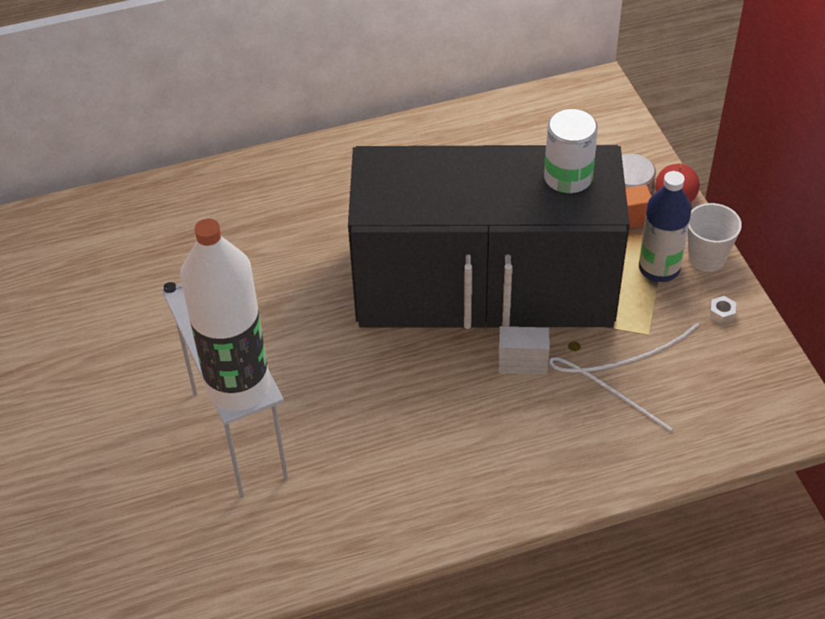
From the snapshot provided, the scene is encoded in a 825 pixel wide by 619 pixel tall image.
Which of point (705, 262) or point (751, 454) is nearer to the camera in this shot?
point (751, 454)

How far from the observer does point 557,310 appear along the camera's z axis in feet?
7.214

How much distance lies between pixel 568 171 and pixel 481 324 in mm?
304

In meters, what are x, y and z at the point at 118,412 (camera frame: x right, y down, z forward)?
(-0.454, 0.159, 2.148)

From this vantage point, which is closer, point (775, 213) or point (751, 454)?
point (751, 454)

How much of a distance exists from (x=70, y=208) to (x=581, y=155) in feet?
3.062

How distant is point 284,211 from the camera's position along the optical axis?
2.418m

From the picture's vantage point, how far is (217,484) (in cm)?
205.8

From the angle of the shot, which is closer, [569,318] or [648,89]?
[569,318]

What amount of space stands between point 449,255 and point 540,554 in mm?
975

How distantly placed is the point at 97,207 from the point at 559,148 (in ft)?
2.832

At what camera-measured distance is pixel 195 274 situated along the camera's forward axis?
1683 mm

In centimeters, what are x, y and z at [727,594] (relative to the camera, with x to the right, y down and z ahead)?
(63.2, 57.1, 278.6)

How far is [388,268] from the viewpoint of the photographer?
2.129 meters

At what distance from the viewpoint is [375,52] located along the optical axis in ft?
8.170

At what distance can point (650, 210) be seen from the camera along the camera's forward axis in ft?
7.204

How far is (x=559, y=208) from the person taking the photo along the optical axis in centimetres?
209.1

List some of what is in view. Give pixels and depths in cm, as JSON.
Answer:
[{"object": "block", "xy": [524, 350], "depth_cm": 213.2}]
